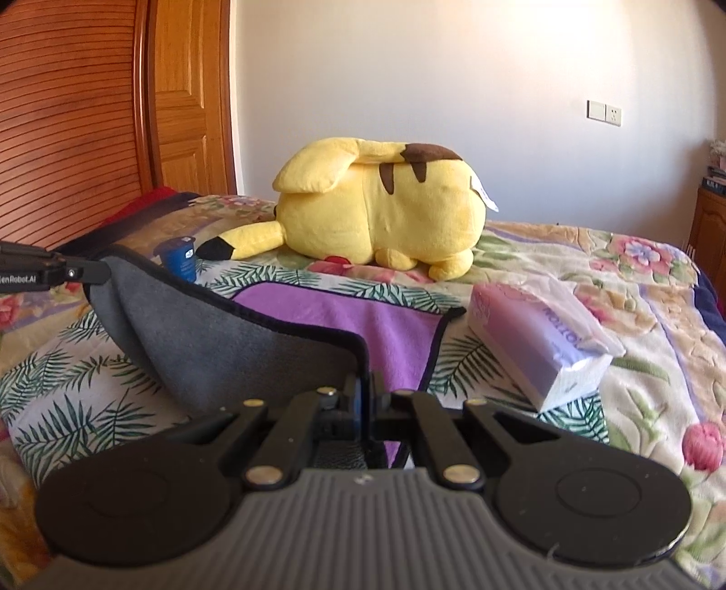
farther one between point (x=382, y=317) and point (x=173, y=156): point (x=173, y=156)
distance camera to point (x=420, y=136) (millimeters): 1362
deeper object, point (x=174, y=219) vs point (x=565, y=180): point (x=565, y=180)
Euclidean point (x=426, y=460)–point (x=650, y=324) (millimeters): 541
